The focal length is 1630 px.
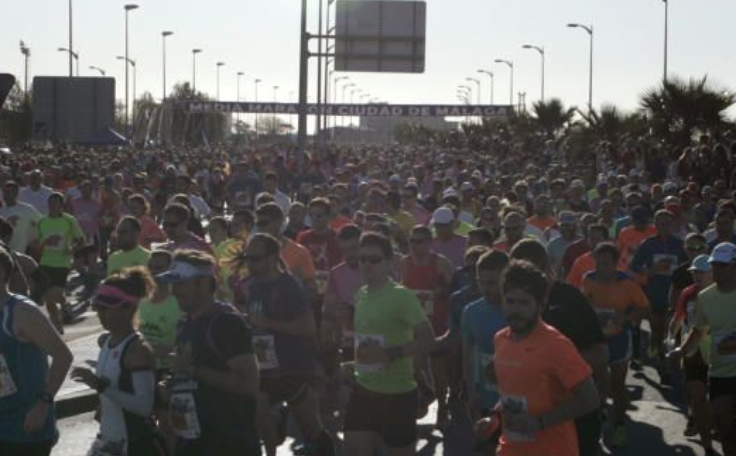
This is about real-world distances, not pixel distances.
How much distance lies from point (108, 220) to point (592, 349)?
53.4ft

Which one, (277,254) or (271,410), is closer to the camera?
(277,254)

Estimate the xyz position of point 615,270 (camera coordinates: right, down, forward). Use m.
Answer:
(1.75, 0.30, 11.56)

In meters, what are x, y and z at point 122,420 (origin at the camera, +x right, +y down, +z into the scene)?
(-1.07, 0.83, 7.04)

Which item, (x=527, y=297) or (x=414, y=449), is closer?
(x=527, y=297)

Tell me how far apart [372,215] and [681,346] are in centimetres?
654

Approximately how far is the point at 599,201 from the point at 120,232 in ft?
40.6

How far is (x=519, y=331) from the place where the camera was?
6715 mm

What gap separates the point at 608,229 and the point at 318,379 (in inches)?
282

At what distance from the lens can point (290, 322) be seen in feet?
29.7

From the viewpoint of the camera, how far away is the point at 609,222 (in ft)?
63.9

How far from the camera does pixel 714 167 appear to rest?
31584mm

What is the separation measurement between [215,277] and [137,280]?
0.37 m

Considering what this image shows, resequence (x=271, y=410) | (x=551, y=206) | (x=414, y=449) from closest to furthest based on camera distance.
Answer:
(x=414, y=449), (x=271, y=410), (x=551, y=206)

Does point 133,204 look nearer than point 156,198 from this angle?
Yes

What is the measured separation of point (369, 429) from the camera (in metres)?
8.68

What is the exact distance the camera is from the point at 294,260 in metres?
12.0

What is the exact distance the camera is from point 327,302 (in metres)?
11.3

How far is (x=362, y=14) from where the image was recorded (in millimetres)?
52444

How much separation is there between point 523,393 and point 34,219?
1181 cm

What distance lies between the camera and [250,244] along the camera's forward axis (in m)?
8.84

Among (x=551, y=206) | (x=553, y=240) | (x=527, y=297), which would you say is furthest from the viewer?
(x=551, y=206)

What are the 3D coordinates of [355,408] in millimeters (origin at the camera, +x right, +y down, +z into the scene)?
(-68, 971, 8725)
